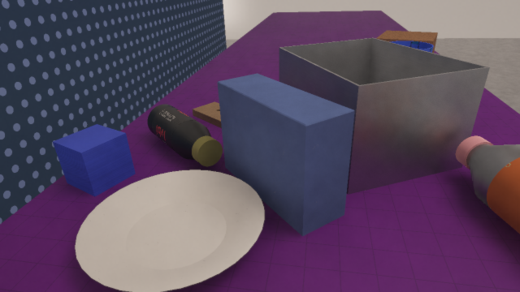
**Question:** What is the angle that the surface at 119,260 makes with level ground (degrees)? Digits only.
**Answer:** 29

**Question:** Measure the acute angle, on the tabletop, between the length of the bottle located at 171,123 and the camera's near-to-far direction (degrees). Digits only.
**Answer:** 37

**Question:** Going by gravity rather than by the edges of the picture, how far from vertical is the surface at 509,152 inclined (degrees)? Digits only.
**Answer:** 66

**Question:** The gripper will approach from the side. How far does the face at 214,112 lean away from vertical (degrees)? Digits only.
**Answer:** 90

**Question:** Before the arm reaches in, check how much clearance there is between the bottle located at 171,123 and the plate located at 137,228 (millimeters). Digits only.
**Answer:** 19

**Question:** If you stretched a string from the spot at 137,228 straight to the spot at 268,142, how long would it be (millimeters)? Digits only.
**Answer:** 129

